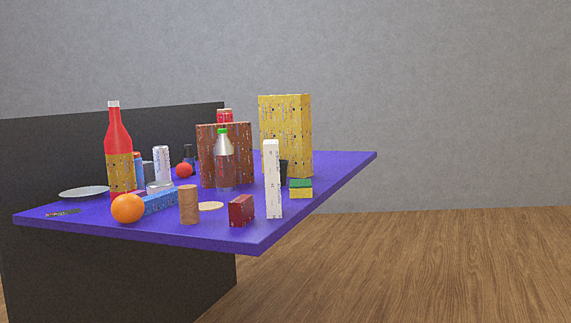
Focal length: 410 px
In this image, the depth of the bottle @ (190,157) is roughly 1.58 meters.
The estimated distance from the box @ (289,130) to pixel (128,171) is 0.55 meters.
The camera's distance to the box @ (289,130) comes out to 1.45 meters.
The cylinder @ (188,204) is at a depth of 0.98 meters.
